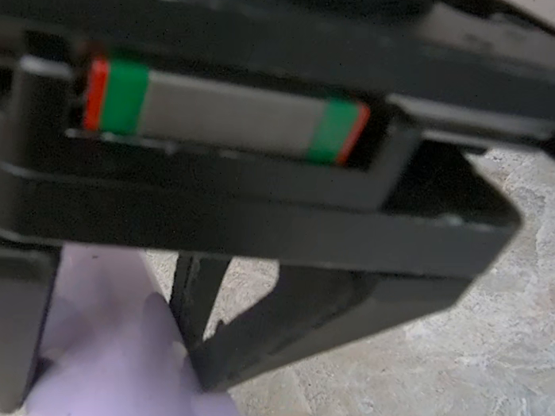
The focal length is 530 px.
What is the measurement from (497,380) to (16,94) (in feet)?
0.855

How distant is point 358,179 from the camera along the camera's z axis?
7.1 centimetres

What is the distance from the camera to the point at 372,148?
2.77 inches

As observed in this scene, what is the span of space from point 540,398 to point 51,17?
26.2 centimetres

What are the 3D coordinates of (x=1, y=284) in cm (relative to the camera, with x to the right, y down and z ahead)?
(-3.5, 0.9, 6.2)

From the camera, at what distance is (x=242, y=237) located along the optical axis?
0.227 ft

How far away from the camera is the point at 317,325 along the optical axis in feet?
0.300

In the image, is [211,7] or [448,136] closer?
[211,7]

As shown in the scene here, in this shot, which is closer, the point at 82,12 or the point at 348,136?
the point at 82,12

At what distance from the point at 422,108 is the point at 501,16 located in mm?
23

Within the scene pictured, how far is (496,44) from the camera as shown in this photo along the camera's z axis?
0.228 feet

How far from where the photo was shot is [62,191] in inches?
2.18

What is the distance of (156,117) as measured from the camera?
56 mm

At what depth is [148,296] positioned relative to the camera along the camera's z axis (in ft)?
0.394

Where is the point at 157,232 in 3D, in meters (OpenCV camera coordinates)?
(-0.015, 0.003, 0.064)

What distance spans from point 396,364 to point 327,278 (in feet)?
0.677

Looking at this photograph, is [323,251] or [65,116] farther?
[323,251]

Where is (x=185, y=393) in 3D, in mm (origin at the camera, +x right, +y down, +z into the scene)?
(-18, 33, 103)

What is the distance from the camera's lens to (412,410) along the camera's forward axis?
265 millimetres

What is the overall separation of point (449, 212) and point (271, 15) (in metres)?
0.041
